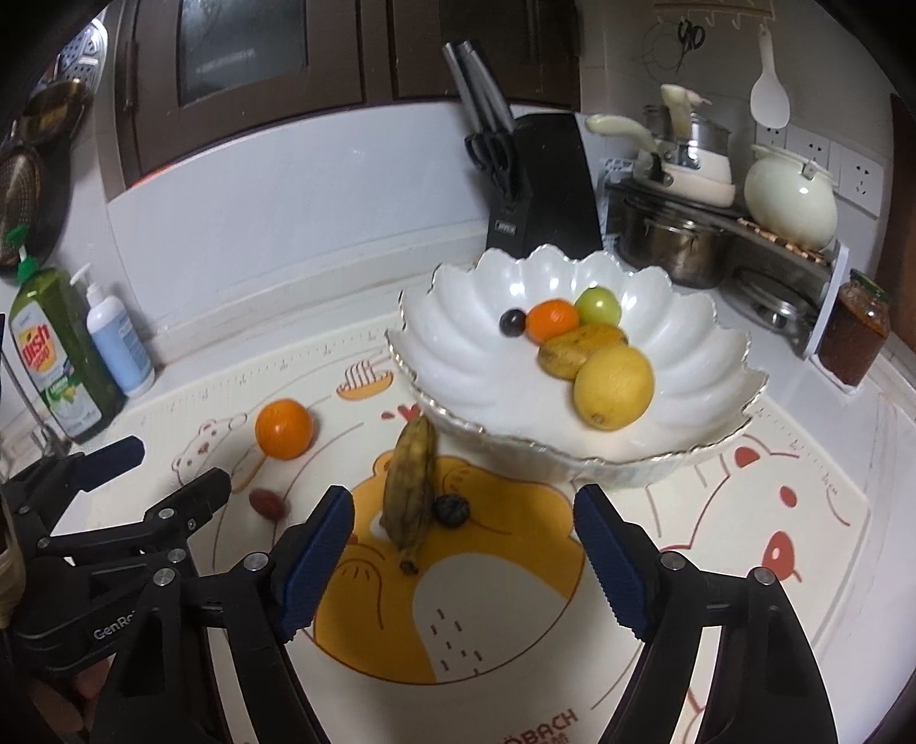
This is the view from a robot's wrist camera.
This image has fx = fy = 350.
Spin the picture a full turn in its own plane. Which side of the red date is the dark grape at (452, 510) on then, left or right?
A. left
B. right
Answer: B. right
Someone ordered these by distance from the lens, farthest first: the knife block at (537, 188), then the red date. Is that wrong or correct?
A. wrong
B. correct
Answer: B. correct
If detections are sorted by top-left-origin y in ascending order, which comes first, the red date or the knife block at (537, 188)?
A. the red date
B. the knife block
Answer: B. the knife block
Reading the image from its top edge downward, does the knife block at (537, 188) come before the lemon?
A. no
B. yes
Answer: B. yes
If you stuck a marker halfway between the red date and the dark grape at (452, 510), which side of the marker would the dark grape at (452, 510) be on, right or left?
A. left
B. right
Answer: B. right
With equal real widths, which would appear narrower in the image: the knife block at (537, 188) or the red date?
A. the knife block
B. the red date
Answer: A. the knife block
